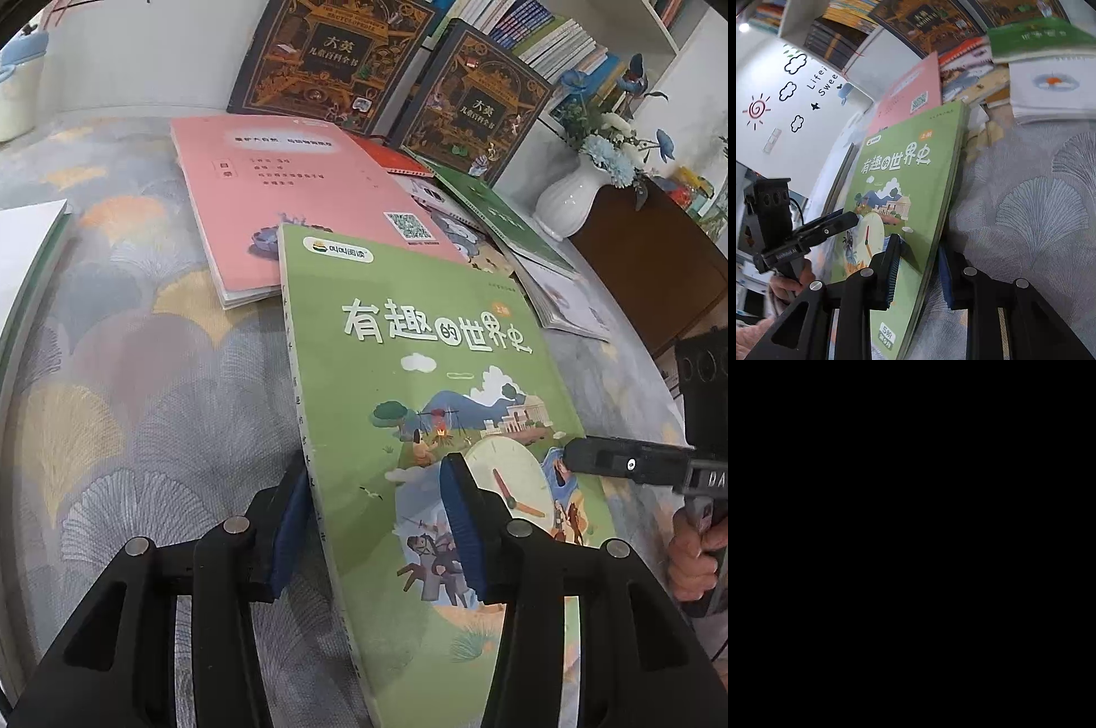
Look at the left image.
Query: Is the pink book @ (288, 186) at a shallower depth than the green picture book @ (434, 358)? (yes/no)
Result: No.
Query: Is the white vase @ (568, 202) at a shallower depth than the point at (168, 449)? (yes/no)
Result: No.
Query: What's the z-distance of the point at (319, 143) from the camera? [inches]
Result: 9.5 inches.
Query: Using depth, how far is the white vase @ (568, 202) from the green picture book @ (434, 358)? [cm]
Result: 53.5 centimeters.
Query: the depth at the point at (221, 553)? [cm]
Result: 6.5 centimeters.
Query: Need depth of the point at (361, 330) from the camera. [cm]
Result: 14.2 centimeters.
